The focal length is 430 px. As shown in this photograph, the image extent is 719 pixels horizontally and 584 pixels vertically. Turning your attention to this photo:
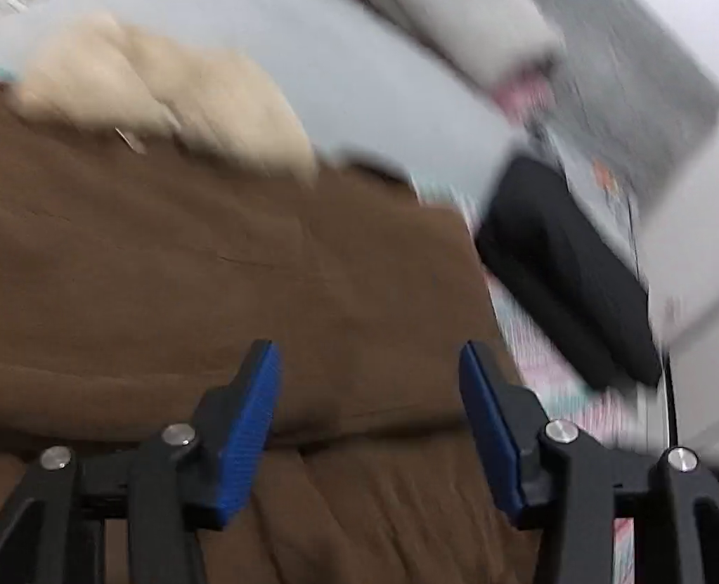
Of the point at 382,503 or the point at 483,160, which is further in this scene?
the point at 483,160

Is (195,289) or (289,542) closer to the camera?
(289,542)

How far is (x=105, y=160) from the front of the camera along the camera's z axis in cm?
24.7

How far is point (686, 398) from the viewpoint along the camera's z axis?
4.718 ft

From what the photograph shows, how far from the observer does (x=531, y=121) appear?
4.088 ft

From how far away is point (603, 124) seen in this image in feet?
4.705

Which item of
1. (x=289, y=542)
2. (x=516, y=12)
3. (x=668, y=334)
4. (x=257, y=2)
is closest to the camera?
(x=289, y=542)

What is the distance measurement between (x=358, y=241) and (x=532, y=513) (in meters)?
0.286

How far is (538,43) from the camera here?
1.126m

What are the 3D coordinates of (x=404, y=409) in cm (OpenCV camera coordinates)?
(2.7, 7.2, 25.7)

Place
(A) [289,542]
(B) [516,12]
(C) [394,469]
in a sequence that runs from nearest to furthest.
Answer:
1. (A) [289,542]
2. (C) [394,469]
3. (B) [516,12]

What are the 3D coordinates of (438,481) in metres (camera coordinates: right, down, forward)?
(0.046, 0.114, 0.238)

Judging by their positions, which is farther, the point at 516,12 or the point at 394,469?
the point at 516,12

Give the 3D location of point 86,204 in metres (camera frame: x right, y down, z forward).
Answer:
(-0.168, -0.049, 0.222)

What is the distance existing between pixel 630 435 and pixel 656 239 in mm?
1441

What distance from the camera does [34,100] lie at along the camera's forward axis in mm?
220

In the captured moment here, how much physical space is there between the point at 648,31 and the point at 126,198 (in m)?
1.857

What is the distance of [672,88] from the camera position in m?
1.233

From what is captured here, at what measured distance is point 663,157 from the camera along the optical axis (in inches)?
53.94

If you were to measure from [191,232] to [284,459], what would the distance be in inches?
5.91

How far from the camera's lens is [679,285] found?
1.541m

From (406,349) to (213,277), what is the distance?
137 mm

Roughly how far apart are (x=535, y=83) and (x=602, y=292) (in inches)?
40.18
